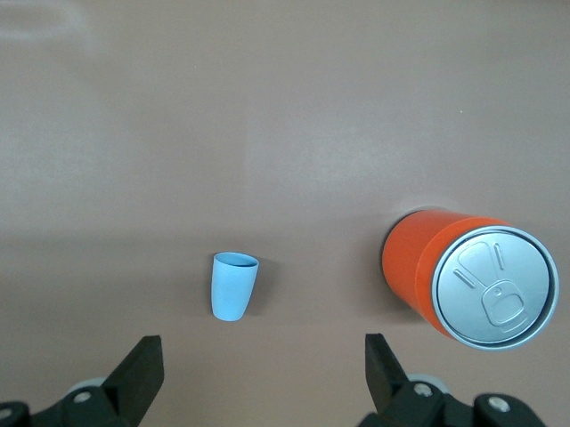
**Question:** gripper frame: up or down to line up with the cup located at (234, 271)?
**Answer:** Down.

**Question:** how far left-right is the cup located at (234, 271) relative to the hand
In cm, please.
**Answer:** Left: 7.3 centimeters.

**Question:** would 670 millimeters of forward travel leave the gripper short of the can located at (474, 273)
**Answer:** No.

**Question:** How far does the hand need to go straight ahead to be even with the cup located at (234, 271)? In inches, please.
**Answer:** 16.1 inches.

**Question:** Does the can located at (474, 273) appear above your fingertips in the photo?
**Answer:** Yes.

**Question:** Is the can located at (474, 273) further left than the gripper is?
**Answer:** No.

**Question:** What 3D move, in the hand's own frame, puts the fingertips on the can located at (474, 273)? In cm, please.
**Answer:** Right: 25.5 centimeters, down: 4.8 centimeters and forward: 27.2 centimeters.

